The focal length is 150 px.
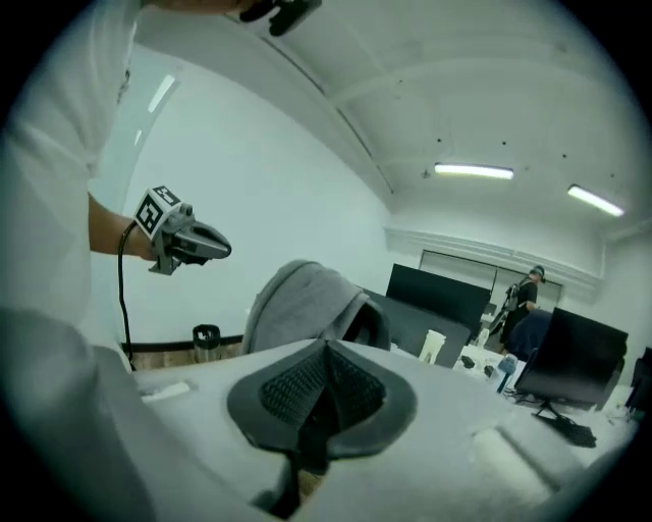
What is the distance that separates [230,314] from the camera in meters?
1.44

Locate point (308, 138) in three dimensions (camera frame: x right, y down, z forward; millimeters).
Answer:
(-246, -1577, 1668)

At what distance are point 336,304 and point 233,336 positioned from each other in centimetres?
185.5

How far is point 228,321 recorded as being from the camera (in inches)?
56.32

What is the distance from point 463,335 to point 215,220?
6.450 ft

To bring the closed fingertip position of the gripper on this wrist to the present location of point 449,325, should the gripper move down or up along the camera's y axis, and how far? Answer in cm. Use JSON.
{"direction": "down", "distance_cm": 29.9}

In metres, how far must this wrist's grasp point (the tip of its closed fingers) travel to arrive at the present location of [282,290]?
0.18

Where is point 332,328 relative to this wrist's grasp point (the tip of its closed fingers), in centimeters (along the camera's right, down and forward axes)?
(1.6, 5.7, 13.1)

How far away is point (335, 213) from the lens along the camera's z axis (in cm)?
233.7

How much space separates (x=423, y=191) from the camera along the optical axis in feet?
11.79

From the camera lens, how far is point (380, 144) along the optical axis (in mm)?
2752

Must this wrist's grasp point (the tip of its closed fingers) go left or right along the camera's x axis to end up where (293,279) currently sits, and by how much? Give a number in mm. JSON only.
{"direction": "left", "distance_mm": 55}

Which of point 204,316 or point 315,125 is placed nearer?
point 204,316

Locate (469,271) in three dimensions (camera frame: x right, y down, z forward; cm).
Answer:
(357.9, 27.7, 307.4)

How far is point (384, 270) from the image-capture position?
426.5cm

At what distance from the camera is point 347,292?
24.1 cm

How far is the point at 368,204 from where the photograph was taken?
2980mm

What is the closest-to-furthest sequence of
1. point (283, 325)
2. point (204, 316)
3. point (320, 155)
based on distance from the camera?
point (283, 325) < point (204, 316) < point (320, 155)

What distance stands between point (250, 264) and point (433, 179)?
14.124 feet

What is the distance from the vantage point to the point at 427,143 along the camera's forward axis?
2212mm

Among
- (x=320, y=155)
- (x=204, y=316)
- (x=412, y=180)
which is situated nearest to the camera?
(x=204, y=316)

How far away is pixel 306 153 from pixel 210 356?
249.4 centimetres

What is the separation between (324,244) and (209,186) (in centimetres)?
161.0

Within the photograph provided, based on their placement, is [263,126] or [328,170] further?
[328,170]

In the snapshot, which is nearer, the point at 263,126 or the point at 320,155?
the point at 263,126

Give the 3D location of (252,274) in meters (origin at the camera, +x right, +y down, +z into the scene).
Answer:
(-0.806, 0.151, 1.552)

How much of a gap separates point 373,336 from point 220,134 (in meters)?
1.82
